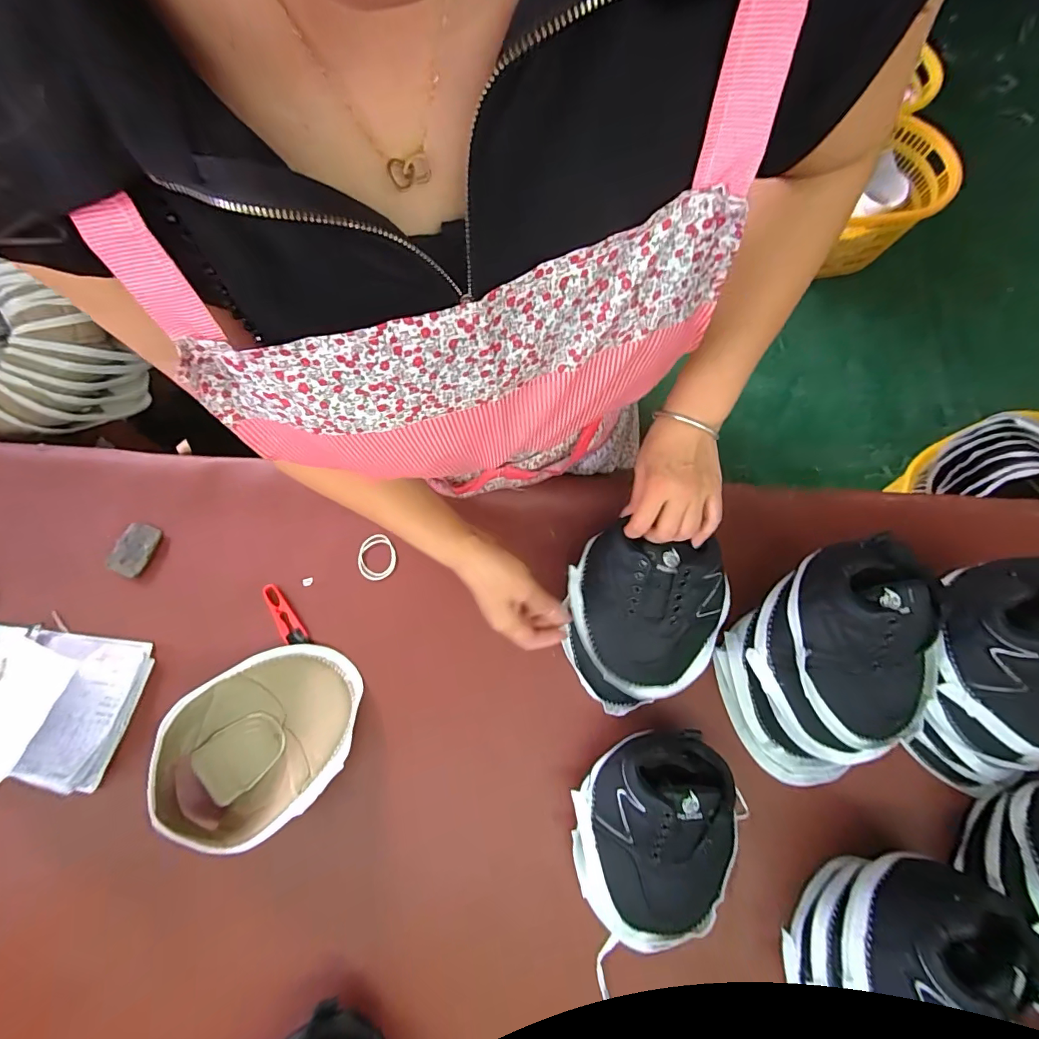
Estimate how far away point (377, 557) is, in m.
0.61
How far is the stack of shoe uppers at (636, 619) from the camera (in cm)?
51.6
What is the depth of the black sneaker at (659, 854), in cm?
47.9
